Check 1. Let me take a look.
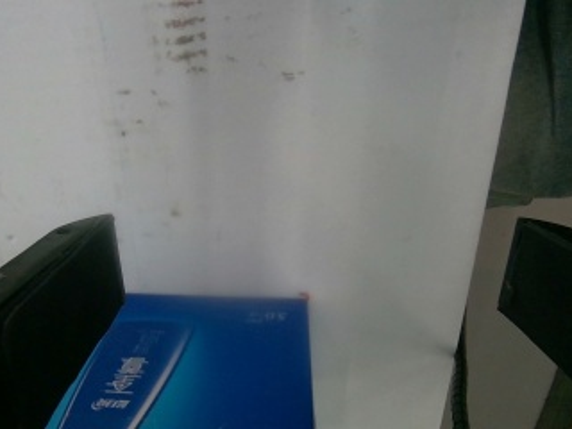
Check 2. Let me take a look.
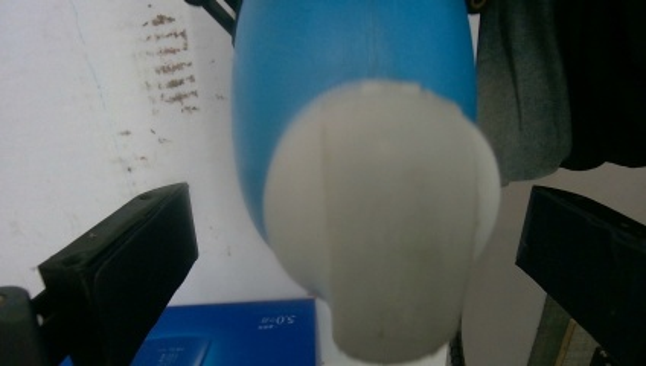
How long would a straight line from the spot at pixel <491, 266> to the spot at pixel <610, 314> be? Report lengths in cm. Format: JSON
{"answer_cm": 116}

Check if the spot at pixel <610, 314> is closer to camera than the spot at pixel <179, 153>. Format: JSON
{"answer": true}

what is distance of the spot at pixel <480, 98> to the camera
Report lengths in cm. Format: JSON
{"answer_cm": 40}

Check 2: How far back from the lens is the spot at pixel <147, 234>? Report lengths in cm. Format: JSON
{"answer_cm": 9}

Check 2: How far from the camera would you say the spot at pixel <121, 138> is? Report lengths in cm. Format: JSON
{"answer_cm": 27}

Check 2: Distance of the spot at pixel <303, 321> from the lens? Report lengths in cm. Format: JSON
{"answer_cm": 30}

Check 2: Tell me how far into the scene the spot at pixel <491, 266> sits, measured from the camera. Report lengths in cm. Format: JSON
{"answer_cm": 111}

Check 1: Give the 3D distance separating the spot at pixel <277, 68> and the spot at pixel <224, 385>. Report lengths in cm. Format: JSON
{"answer_cm": 22}

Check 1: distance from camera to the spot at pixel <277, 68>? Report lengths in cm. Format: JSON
{"answer_cm": 29}

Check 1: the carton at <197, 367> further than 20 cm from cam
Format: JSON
{"answer": true}

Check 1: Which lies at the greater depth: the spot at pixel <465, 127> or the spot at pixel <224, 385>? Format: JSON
{"answer": "spot at pixel <465, 127>"}

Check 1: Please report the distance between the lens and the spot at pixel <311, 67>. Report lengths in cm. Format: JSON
{"answer_cm": 29}

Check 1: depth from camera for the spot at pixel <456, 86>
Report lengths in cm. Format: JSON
{"answer_cm": 29}

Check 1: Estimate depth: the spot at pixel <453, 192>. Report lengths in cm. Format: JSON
{"answer_cm": 32}

